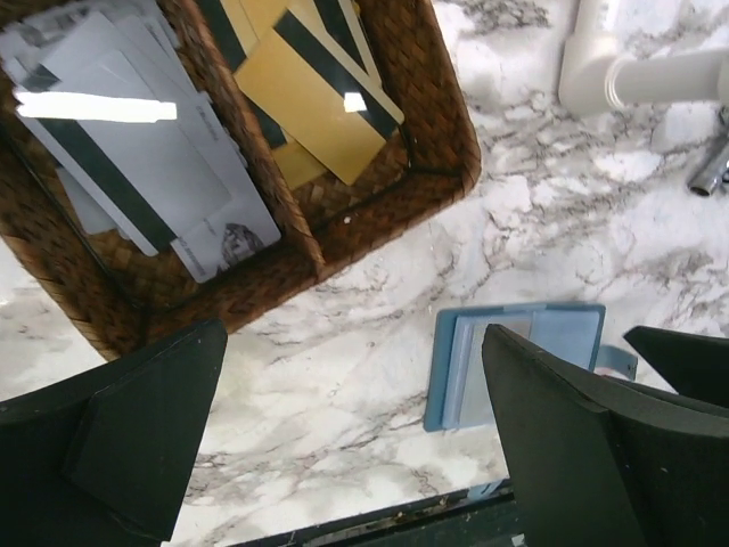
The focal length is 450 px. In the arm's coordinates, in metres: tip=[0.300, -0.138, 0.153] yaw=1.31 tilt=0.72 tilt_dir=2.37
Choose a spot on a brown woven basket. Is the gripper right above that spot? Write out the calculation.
Brown woven basket: pixel (122, 296)
Spot straight below the gripper: (298, 286)
Gap right in the image ≈ -0.080 m
Gap up in the image ≈ -0.013 m
Image right, in the arm's axes = (cos(yaw), sin(yaw)) = (cos(1.31), sin(1.31)) = (0.258, 0.966)
Image up, in the arm's axes = (-sin(yaw), cos(yaw)) = (-0.966, 0.258)
Move = gap right × image right + gap up × image up = -0.080 × (0.258, 0.966) + (-0.013) × (-0.966, 0.258) = (-0.008, -0.081) m
New position = tip + move = (0.300, -0.138) + (-0.008, -0.081) = (0.292, -0.219) m
Distance to move = √((-0.008)² + (-0.081)²) = 0.081 m
Lined up (within 0.02 m)? 0.081 ≥ 0.02, so no
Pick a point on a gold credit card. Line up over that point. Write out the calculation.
Gold credit card: pixel (300, 76)
Spot straight below the gripper: (298, 286)
Gap right in the image ≈ 0.020 m
Gap up in the image ≈ 0.100 m
Image right, in the arm's axes = (cos(yaw), sin(yaw)) = (cos(1.31), sin(1.31)) = (0.258, 0.966)
Image up, in the arm's axes = (-sin(yaw), cos(yaw)) = (-0.966, 0.258)
Move = gap right × image right + gap up × image up = 0.020 × (0.258, 0.966) + 0.100 × (-0.966, 0.258) = (-0.091, 0.045) m
New position = tip + move = (0.300, -0.138) + (-0.091, 0.045) = (0.209, -0.093) m
Distance to move = √((-0.091)² + 0.045²) = 0.102 m
Lined up before moving (within 0.02 m)? 0.102 ≥ 0.02, so no
